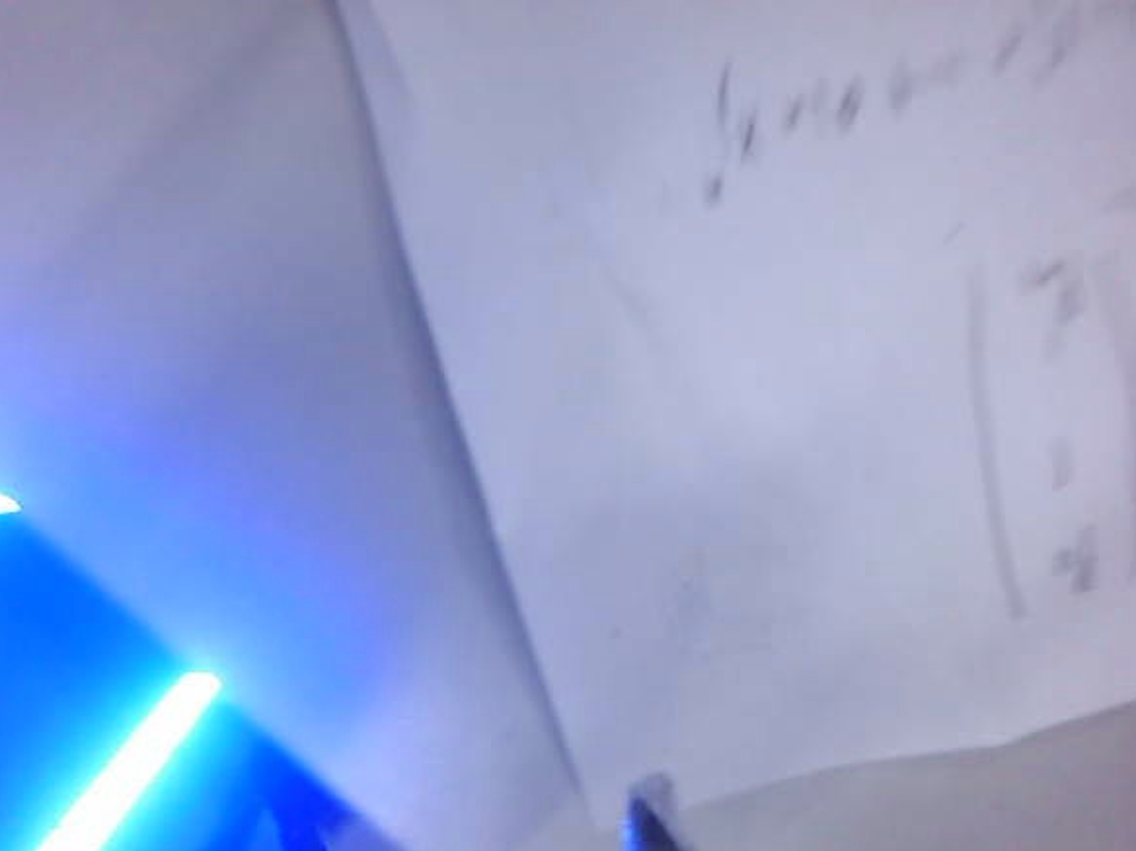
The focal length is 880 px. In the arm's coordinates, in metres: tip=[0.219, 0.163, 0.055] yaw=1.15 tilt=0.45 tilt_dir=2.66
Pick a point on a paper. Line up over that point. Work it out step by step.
Paper: at (780, 277)
Going straight down, the gripper lands at: (469, 689)
Offset right in the picture: about 0.042 m
Offset up in the picture: about 0.060 m
Picture right, in the arm's axes = (cos(yaw), sin(yaw)) = (cos(1.15), sin(1.15)) = (0.408, 0.913)
Picture up, in the arm's axes = (-sin(yaw), cos(yaw)) = (-0.913, 0.408)
Move = offset right * picture right + offset up * picture up = 0.042 * (0.408, 0.913) + 0.060 * (-0.913, 0.408) = (-0.038, 0.063) m
Goal = tip + move = (0.219, 0.163) + (-0.038, 0.063) = (0.181, 0.226) m
Length of the move = sqrt((-0.038)^2 + 0.063^2) = 0.074 m
Lined up already (within 0.02 m)? 0.074 >= 0.02, so no
